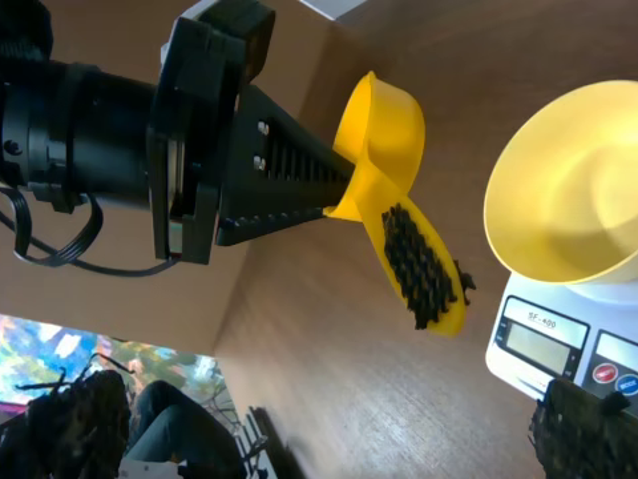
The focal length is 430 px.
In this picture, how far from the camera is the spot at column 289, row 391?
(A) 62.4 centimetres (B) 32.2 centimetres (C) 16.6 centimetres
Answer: (A) 62.4 centimetres
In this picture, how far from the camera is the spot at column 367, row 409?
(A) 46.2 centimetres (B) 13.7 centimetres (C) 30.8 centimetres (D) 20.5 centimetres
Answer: (A) 46.2 centimetres
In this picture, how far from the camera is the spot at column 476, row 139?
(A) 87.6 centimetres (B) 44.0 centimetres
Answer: (B) 44.0 centimetres
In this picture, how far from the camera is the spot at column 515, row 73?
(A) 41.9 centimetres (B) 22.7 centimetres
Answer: (A) 41.9 centimetres
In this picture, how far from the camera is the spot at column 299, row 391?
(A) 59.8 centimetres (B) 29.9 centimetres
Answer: (A) 59.8 centimetres
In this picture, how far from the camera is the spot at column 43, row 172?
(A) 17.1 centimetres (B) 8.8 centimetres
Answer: (A) 17.1 centimetres
